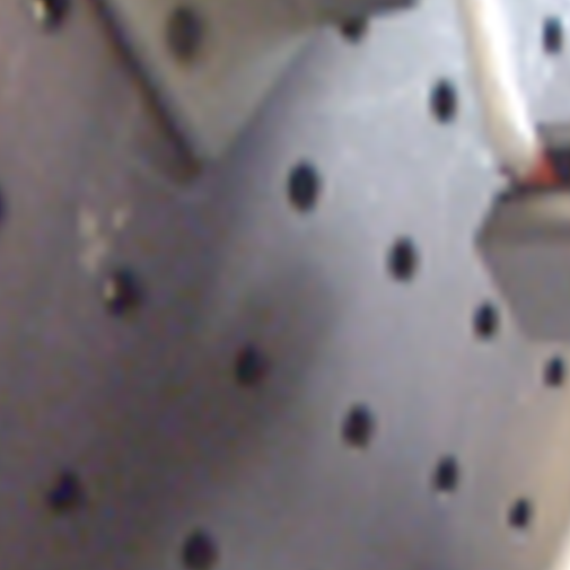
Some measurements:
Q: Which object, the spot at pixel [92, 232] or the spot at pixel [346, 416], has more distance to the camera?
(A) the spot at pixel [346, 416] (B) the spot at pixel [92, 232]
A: A
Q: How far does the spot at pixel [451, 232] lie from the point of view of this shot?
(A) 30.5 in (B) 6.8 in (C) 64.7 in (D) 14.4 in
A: B
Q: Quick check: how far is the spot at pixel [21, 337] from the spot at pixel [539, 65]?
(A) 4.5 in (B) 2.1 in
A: A
